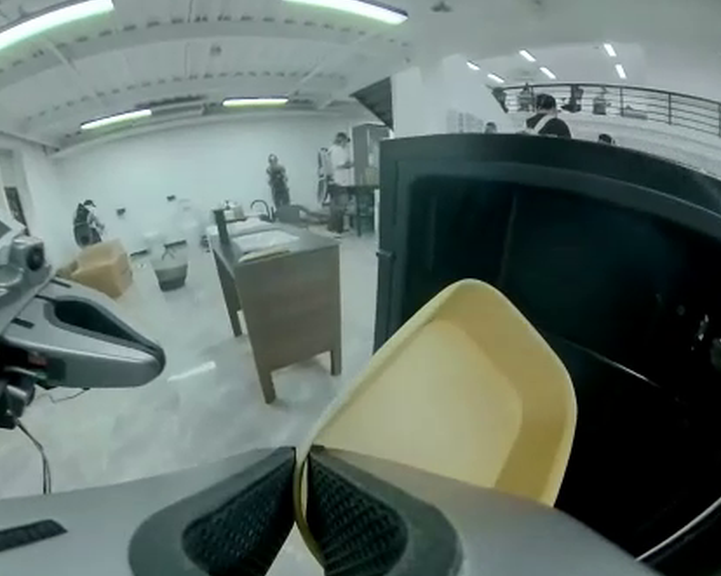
- Looking at this photo, what's the depth of the spot at pixel (328, 82)? In cm, please. Just the number.
= 398.2
- What is the direct line distance between the spot at pixel (80, 218) and the spot at pixel (296, 298)? In cm, please. Just the number.
= 532.3
- Compare the depth of the spot at pixel (394, 202) and the spot at pixel (296, 298). Which is farther?
= spot at pixel (296, 298)
